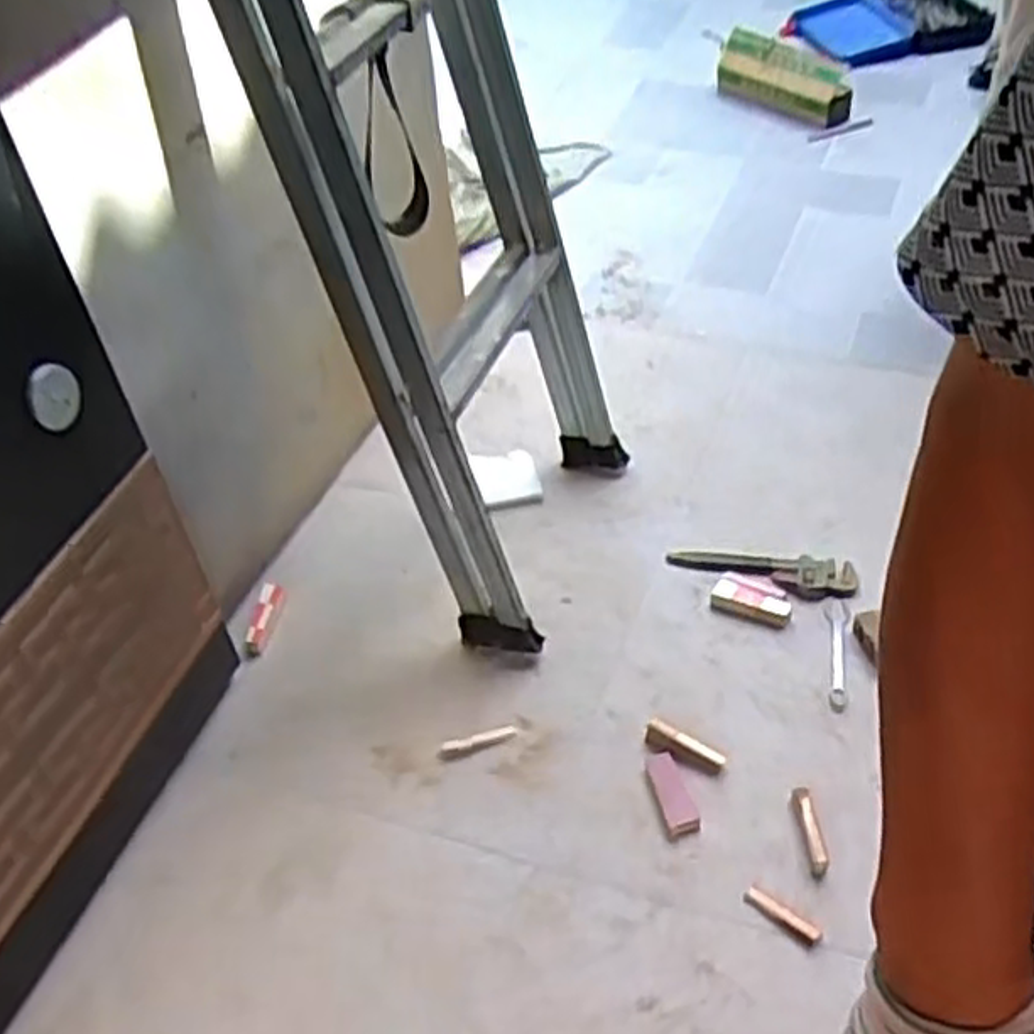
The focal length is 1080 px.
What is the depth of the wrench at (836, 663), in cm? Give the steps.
Edge pixels: (837, 601), (838, 712)
Real size parallel to the image plane ≈ 16.7 cm
Apparent size = √((838 − 837)² + (712 − 601)²) = 111 px
Depth = focal length × real size / apparent size = 1080 × 16.7 / 111 = 162.5 cm
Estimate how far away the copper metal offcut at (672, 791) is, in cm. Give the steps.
Edge pixels: (657, 752), (687, 836)
Real size parallel to the image plane ≈ 12.1 cm
Apparent size = √((687 − 657)² + (836 − 752)²) = 89 px
Depth = focal length × real size / apparent size = 1080 × 12.1 / 89 = 146.8 cm
